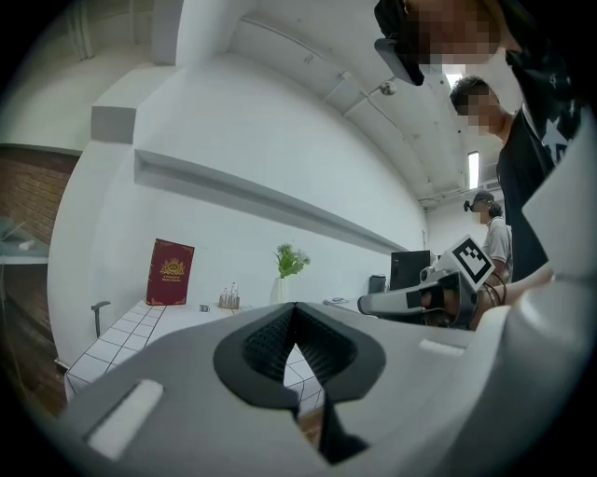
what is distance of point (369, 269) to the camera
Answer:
~159.1 centimeters
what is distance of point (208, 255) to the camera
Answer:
~75.3 centimeters
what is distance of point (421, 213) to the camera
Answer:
~308.8 centimeters
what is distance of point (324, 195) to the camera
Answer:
~109.6 centimeters
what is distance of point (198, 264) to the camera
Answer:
~71.6 centimeters
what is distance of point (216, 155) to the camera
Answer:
~68.9 centimeters
